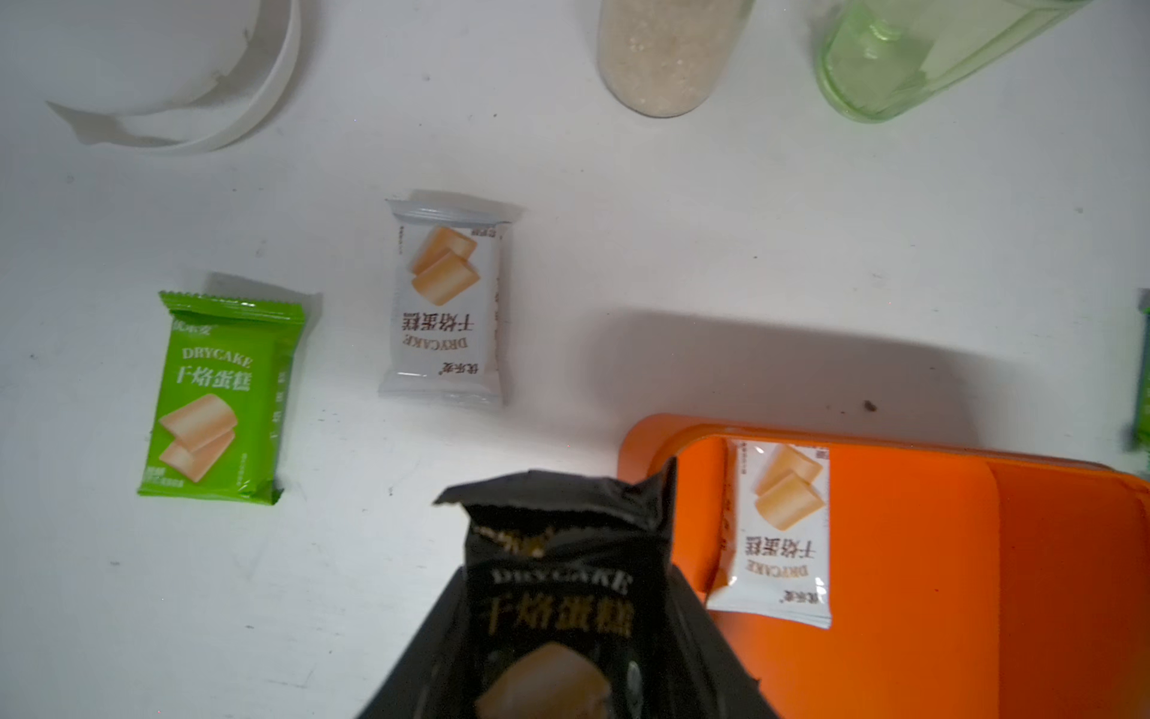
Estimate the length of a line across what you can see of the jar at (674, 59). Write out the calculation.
Physical size ≈ 6.0 cm
Endpoints: (596, 59), (729, 59)
Apparent size = 729 − 596 = 133 px
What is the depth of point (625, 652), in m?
0.07
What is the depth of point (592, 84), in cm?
20.0
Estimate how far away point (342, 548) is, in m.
0.18
